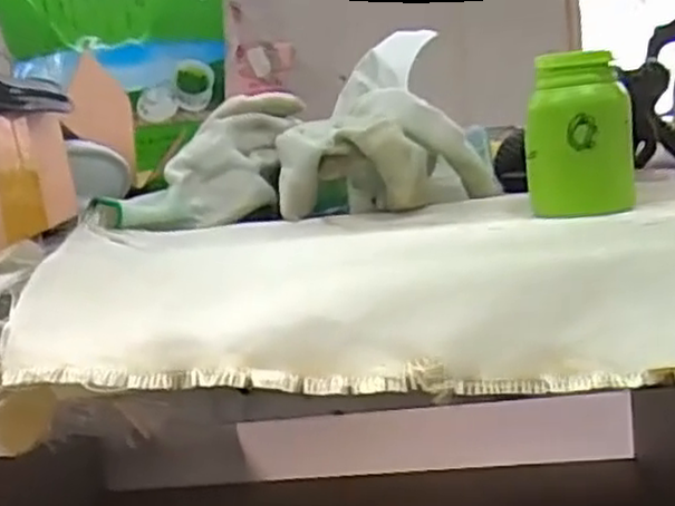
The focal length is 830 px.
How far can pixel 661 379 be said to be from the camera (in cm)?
32.1

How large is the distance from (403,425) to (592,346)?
645mm

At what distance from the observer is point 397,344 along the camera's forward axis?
34.7 centimetres

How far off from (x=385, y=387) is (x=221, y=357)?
0.226 ft

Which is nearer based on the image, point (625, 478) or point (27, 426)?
point (27, 426)

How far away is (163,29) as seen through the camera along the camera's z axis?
2.787 feet

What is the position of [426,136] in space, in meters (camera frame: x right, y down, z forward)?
(0.049, -0.065, 0.462)

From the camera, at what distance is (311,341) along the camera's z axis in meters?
0.349

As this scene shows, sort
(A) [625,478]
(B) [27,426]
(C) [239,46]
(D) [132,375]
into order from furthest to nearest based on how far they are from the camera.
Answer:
(C) [239,46], (A) [625,478], (B) [27,426], (D) [132,375]

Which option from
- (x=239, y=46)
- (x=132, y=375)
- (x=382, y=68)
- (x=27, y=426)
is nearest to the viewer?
(x=132, y=375)

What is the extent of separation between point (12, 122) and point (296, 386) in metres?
0.294

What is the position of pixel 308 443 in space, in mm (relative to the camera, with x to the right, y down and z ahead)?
(-33, 219, 953)

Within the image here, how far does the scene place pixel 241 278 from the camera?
37.8 centimetres

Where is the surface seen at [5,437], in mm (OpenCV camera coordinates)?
(-153, 85, 375)

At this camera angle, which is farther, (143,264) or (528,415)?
(528,415)

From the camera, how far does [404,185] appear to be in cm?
45.2

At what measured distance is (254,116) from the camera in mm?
554

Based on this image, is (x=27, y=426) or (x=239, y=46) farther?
(x=239, y=46)

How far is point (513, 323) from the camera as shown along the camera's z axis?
34.2 centimetres

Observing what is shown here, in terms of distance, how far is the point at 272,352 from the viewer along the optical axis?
0.345 meters

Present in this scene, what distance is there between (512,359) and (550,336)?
0.018 metres

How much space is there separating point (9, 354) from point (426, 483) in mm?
725

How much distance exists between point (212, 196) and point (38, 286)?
160 mm
